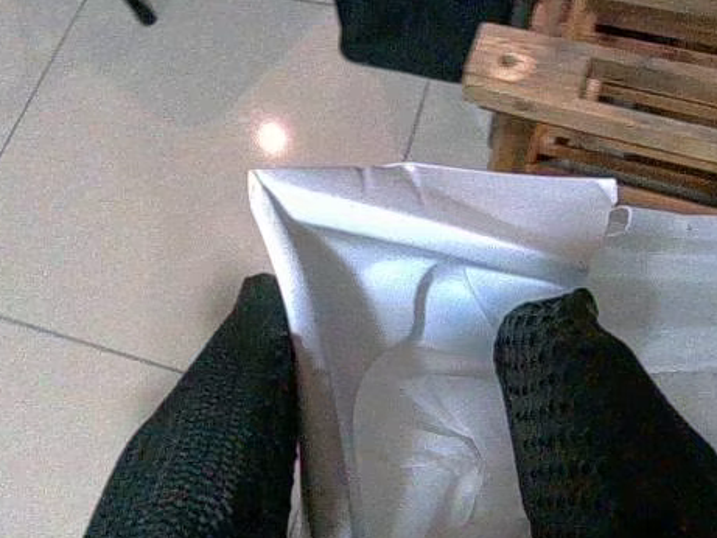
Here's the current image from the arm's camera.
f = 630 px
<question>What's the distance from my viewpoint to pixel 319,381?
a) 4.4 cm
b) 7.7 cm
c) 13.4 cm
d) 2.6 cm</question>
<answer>b</answer>
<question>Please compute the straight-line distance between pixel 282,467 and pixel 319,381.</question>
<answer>1.2 cm.</answer>
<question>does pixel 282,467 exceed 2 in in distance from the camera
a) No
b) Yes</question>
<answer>b</answer>
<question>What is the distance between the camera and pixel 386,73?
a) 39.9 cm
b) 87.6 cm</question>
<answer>b</answer>
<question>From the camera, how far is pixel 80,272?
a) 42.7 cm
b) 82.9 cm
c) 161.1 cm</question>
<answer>b</answer>
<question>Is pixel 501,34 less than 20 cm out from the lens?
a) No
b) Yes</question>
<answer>a</answer>
